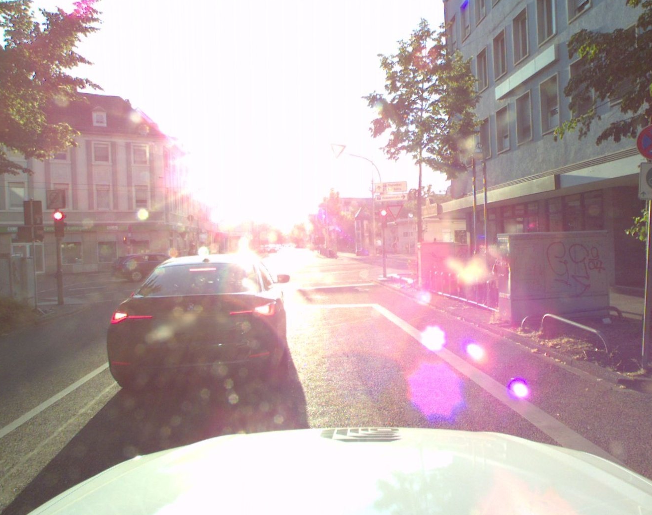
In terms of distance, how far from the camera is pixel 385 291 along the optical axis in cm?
1597

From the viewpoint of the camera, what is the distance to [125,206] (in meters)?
40.8

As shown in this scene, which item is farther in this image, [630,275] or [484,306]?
[630,275]

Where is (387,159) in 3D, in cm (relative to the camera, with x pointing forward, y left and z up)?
(1607, -214, 326)

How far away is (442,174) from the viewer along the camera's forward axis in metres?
18.1

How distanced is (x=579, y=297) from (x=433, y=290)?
5.51 metres

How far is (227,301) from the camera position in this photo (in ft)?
16.0

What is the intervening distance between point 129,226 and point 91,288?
1734 cm

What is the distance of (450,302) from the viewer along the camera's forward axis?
1166cm

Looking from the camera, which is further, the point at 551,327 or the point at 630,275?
the point at 630,275

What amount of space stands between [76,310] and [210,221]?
5246 centimetres

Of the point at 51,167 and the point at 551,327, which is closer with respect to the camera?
the point at 551,327

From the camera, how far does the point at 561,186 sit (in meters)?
12.6

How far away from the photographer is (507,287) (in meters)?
8.78

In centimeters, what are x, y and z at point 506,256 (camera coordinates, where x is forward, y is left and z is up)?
(873, -338, 2)

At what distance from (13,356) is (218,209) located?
221ft

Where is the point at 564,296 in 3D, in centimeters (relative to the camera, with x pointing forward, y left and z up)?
(876, -449, -73)

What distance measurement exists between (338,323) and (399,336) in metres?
1.72

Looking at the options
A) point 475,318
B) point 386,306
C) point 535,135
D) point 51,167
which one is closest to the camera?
point 475,318

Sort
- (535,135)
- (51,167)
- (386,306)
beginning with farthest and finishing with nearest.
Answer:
1. (51,167)
2. (535,135)
3. (386,306)

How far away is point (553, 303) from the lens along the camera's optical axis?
28.7 feet

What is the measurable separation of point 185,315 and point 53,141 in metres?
8.06

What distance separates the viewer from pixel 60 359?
7360 millimetres
